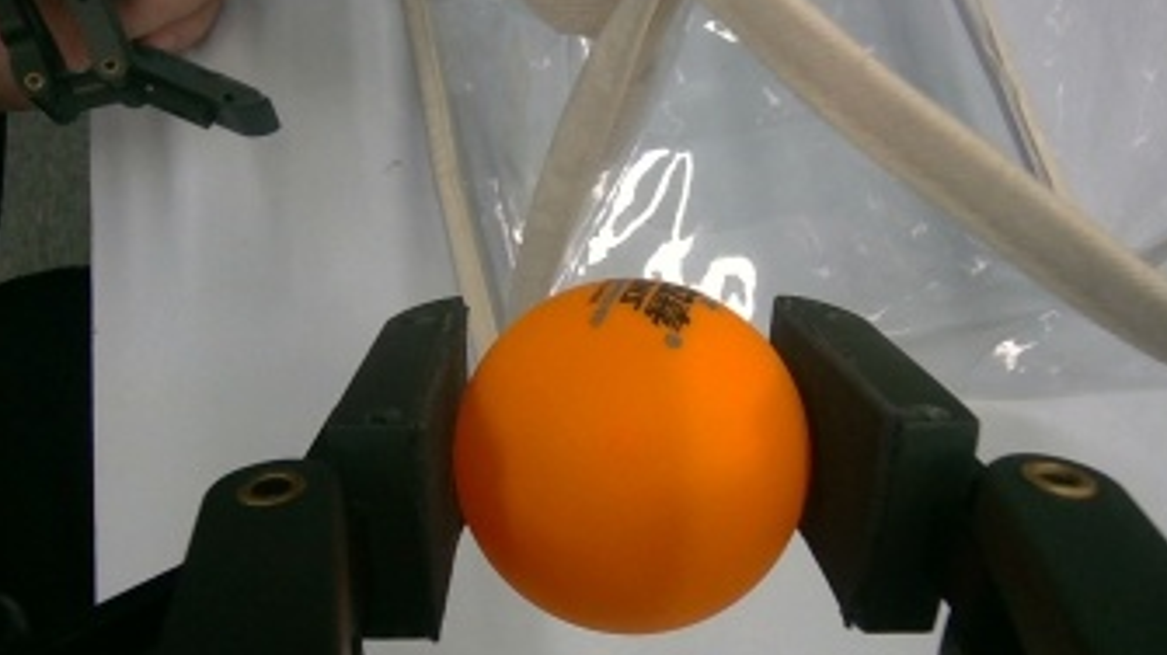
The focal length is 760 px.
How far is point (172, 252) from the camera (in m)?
0.317
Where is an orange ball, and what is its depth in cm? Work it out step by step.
Location: (635, 451)
Edge pixels: (507, 331), (756, 580)
Size in the image = √((756 − 507)² + (580 − 331)²) = 352 px
True size ≈ 4.2 cm
Distance = focal length × true size / size in the image = 760 × 4.2 / 352 = 9.1 cm
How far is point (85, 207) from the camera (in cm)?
107.3
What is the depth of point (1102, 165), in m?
0.308
